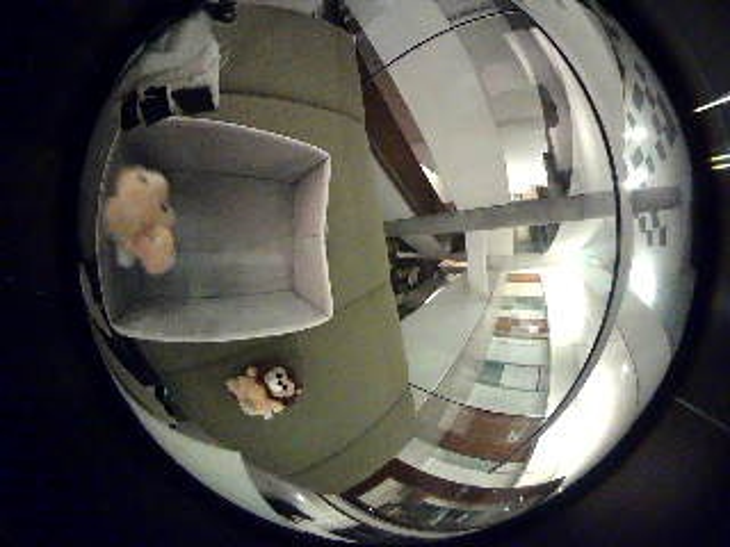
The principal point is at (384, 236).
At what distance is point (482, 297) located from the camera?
4.280 metres

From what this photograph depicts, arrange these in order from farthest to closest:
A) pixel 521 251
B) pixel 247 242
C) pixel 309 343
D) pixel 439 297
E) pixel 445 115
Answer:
pixel 521 251 → pixel 439 297 → pixel 445 115 → pixel 309 343 → pixel 247 242

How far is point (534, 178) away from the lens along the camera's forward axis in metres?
4.396

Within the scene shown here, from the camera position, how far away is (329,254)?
422 millimetres

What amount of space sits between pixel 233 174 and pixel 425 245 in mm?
6777

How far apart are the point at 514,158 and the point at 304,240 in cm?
611.0

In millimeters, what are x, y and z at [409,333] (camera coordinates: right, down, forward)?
(491, 2211, 3379)

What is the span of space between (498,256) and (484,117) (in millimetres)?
5107

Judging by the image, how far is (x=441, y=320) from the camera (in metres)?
3.676

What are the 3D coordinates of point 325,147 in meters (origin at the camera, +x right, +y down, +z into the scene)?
(-0.169, -0.233, 0.428)

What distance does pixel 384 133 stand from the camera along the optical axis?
15.397 feet

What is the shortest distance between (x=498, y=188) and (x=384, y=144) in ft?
10.889

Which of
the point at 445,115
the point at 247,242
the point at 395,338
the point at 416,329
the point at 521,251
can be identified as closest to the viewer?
the point at 247,242

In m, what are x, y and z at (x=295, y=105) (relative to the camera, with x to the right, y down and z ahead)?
(-0.241, -0.333, 0.354)

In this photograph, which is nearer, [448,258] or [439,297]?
[439,297]

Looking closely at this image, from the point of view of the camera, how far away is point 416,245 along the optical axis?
22.499 ft

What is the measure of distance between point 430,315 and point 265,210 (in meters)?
4.467

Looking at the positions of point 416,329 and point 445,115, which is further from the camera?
point 416,329

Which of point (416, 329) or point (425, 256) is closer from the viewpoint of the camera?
point (416, 329)

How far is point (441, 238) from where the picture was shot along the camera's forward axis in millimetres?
6637

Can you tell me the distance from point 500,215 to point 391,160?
11.088 ft

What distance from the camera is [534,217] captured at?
3327 mm

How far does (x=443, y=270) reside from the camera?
6755mm
